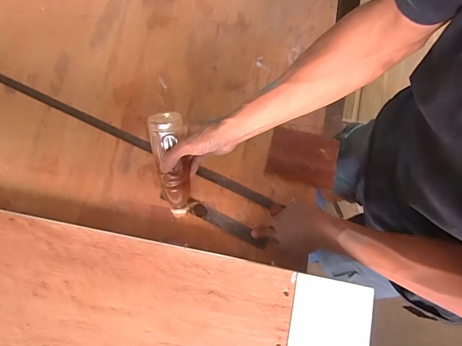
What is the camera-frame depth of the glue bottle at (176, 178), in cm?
59.0
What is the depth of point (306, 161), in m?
0.686
